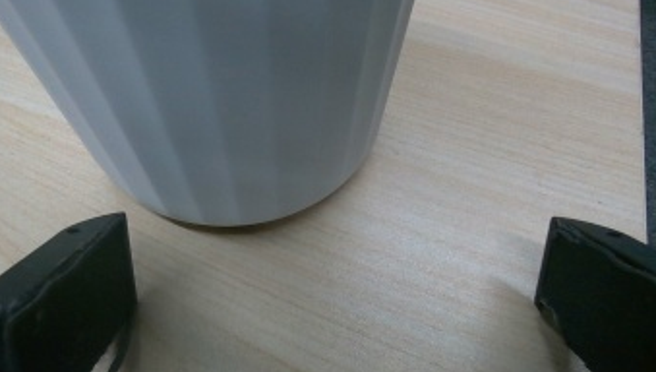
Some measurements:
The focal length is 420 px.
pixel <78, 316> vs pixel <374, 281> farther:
pixel <374, 281>
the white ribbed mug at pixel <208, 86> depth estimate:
0.062 m
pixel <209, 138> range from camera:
0.072 m
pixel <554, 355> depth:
0.095 m
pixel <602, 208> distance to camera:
0.118 m
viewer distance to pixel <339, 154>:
0.093 m
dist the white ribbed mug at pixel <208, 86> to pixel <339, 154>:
0.038 m
